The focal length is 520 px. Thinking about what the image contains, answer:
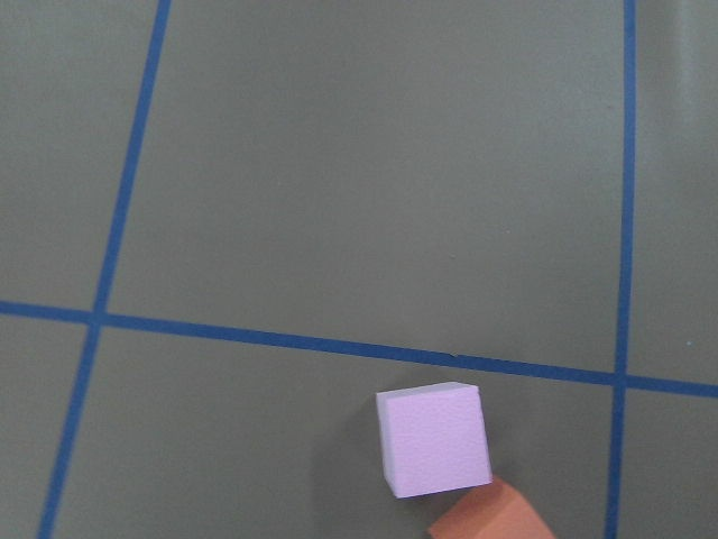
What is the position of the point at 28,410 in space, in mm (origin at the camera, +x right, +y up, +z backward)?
(-235, -99, -369)

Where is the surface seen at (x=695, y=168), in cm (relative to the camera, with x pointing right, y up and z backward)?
(28.4, 8.7, -43.9)

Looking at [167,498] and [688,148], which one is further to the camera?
[688,148]

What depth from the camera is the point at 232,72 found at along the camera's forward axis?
41.8cm

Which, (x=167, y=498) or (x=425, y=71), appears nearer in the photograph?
(x=167, y=498)

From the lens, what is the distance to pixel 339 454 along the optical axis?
383 mm

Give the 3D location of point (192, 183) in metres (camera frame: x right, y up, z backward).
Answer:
(-0.129, 0.068, -0.403)

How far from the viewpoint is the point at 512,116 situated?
0.433 meters

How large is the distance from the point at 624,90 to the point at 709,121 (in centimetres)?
8.0

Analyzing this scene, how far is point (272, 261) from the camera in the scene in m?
0.399

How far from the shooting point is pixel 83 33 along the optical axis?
0.414 m

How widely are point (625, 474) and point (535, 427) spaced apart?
0.078 meters

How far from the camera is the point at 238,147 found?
1.345 ft

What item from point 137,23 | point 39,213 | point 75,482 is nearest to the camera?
point 75,482

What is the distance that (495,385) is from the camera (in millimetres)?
400

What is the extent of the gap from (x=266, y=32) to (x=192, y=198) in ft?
0.496

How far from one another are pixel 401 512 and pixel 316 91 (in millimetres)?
331

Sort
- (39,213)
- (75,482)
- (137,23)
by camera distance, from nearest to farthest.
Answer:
(75,482) < (39,213) < (137,23)

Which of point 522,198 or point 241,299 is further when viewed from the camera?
point 522,198

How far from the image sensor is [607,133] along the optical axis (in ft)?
1.435

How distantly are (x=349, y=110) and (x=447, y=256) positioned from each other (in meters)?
0.142

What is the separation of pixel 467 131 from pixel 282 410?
0.868 feet

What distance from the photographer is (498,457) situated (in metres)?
0.392
